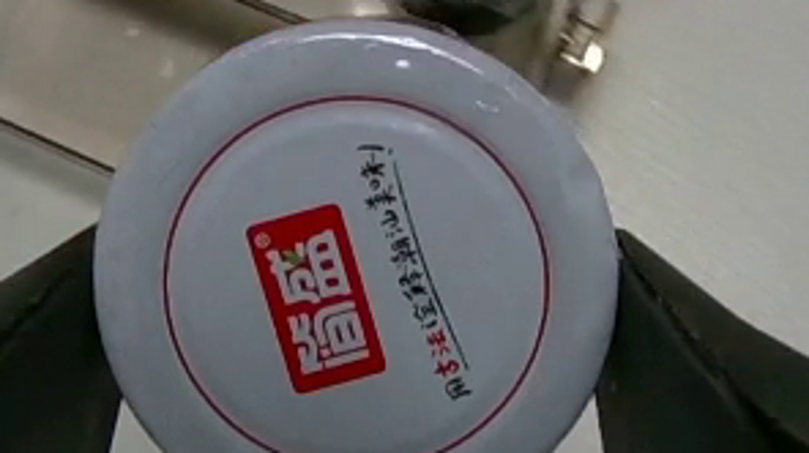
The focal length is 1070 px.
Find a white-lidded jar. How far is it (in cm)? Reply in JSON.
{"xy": [356, 236], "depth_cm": 12.1}
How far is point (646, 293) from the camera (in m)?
0.12
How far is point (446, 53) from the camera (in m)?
0.12
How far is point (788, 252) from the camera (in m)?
0.42
